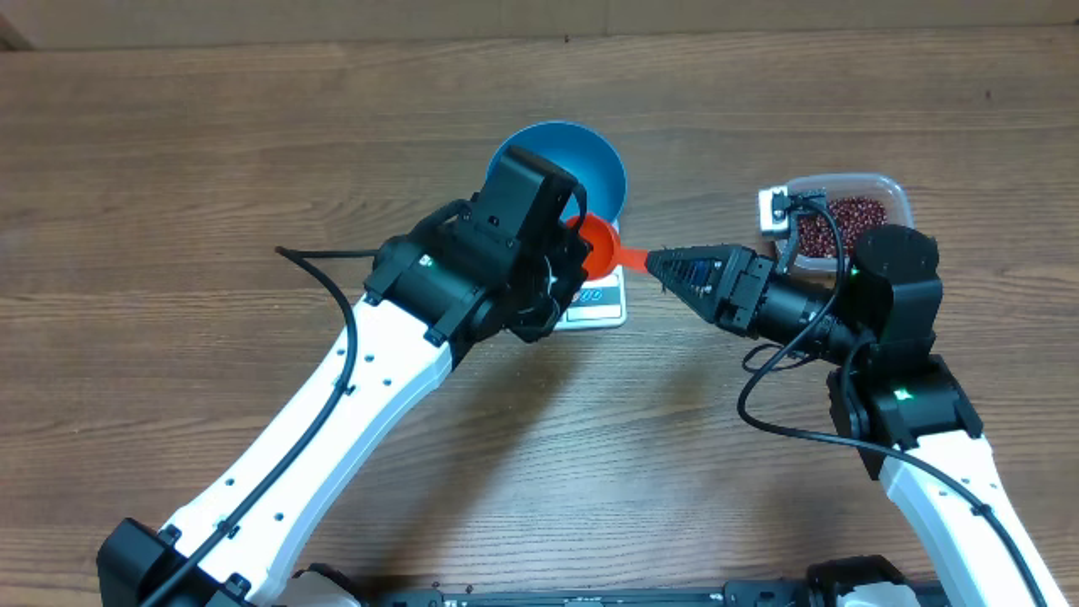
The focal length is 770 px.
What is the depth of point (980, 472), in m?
0.51
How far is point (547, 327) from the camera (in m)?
0.66
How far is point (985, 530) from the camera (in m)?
0.48
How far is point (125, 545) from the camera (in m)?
0.39
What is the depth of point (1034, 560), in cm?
46.5
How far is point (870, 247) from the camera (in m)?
0.55
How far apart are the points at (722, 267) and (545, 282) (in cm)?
14.7
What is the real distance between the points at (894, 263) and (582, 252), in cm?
23.2
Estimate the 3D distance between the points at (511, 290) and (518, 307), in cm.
8.2
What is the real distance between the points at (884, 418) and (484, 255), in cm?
30.1
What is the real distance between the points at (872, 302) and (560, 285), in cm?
23.9
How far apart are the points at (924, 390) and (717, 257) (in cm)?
18.2
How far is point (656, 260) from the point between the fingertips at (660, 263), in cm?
2.9
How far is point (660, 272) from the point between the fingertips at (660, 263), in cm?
3.3
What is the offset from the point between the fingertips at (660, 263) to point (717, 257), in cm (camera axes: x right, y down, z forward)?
3.7, -0.2, -6.2
